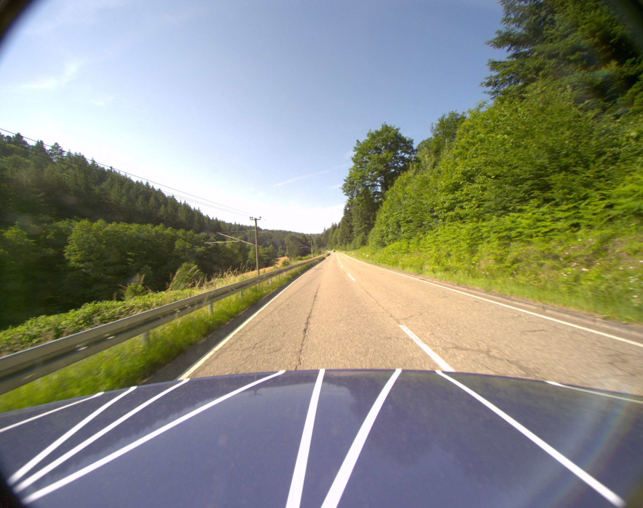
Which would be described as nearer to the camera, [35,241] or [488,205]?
[488,205]

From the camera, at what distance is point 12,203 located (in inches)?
3033

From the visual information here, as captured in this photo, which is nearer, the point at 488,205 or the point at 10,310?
the point at 488,205

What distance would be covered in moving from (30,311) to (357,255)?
76906mm

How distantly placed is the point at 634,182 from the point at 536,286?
357 cm

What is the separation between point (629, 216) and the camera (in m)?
6.10

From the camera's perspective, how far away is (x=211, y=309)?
5.43 meters

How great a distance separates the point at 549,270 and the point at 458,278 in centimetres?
368

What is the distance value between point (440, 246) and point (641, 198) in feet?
25.1

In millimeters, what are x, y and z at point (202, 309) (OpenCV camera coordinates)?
(-2703, 1192, 5051)

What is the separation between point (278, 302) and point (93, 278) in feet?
267

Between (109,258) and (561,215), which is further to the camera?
(109,258)

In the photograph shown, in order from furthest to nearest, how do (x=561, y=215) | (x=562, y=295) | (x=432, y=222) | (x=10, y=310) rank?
(x=10, y=310), (x=432, y=222), (x=561, y=215), (x=562, y=295)

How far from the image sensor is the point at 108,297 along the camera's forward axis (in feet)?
221

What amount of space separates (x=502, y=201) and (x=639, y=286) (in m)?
6.11

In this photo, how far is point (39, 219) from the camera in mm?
76465

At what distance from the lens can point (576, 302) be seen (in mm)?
5529

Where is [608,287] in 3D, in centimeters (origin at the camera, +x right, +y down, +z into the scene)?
(627, 67, 495)

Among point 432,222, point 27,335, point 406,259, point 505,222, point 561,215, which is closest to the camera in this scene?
point 561,215

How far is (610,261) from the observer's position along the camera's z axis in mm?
5557

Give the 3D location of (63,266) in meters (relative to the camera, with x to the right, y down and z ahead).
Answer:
(-70.09, 2.54, 61.06)

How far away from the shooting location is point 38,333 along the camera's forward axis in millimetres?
11551

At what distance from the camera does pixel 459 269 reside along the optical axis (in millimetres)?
9829
